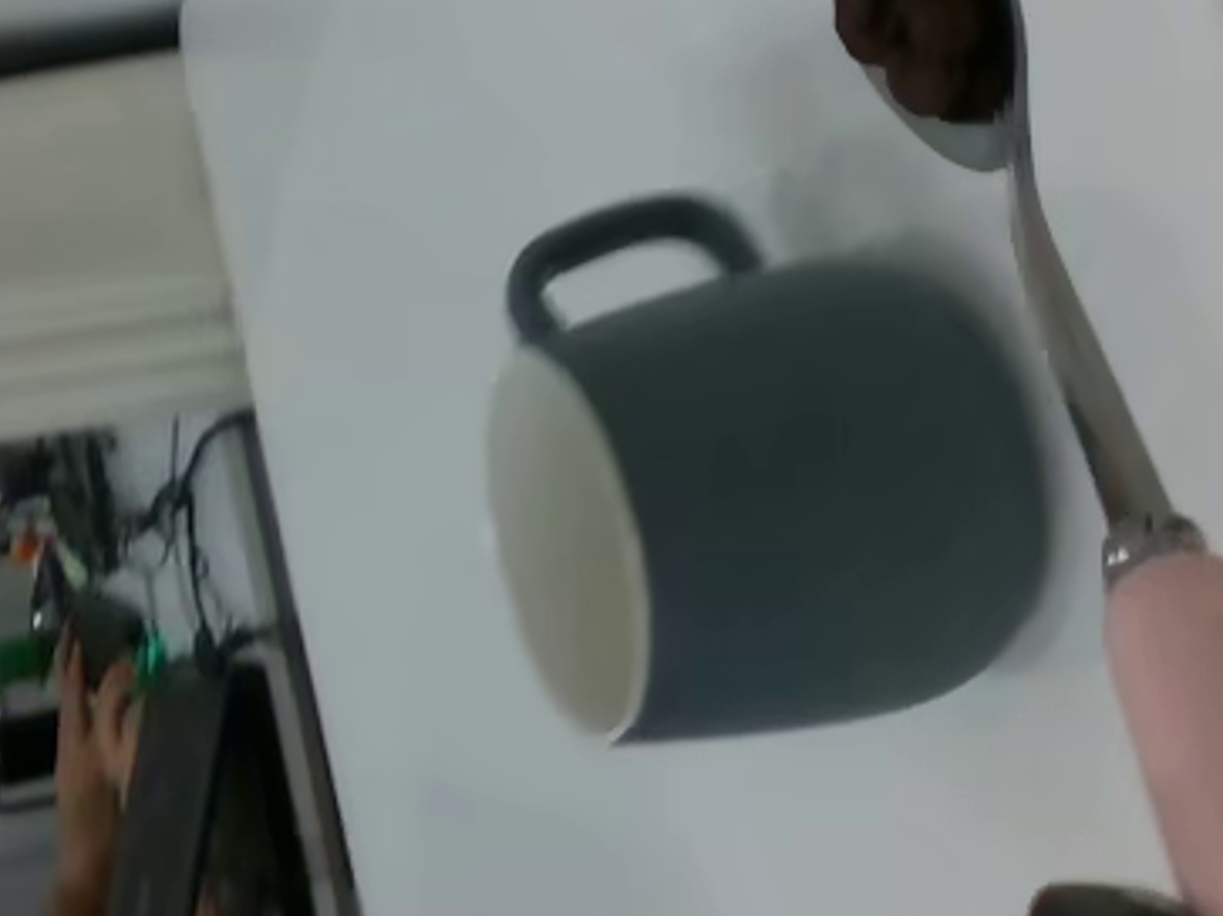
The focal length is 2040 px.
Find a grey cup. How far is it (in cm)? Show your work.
Pixel: (766, 473)
Edge pixels: (493, 486), (1033, 429)
Apparent size = sqrt((1033 - 493)^2 + (486 - 429)^2) = 543 px
Physical size: about 10.4 cm
Depth = focal length * physical size / apparent size = 2040 * 10.4 / 543 = 39.1 cm
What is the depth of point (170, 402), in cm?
99.4
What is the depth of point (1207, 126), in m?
0.328
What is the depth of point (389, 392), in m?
0.765
